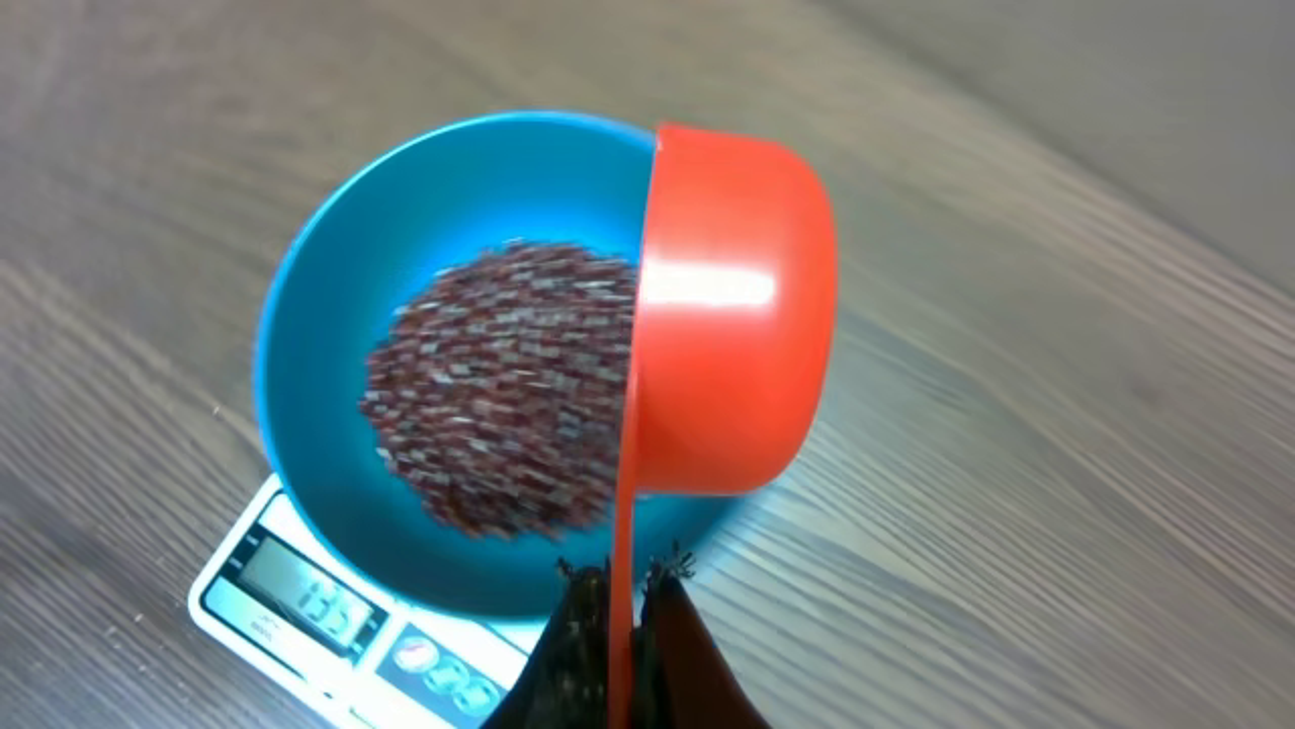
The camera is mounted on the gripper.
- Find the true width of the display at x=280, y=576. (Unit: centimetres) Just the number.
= 2.1
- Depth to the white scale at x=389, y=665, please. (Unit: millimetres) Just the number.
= 255
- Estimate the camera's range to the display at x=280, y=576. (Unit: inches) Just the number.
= 10.2
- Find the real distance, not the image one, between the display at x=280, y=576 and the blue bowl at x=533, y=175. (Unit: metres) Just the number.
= 0.187
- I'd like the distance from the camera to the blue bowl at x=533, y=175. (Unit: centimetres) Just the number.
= 24.7
